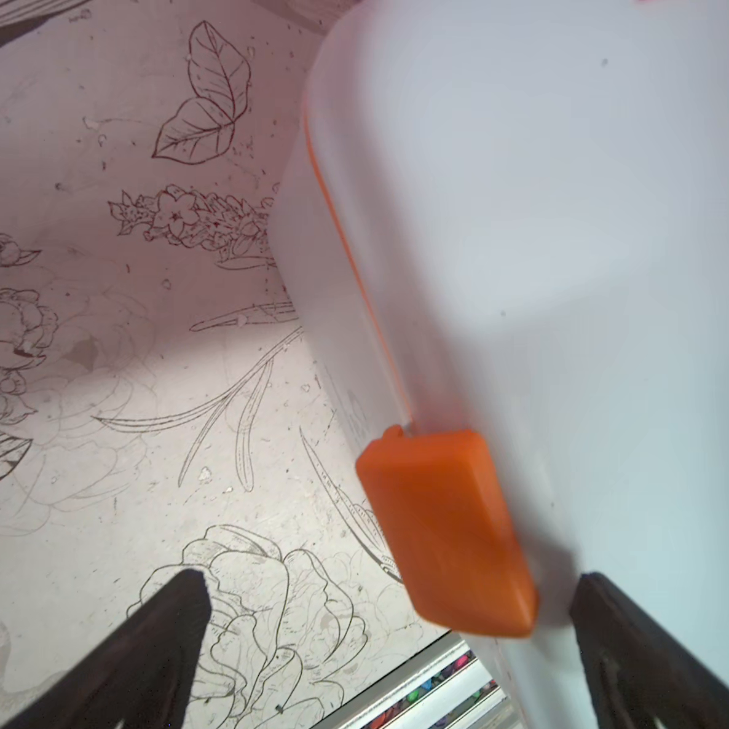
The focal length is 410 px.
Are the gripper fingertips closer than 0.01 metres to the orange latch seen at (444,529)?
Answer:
no
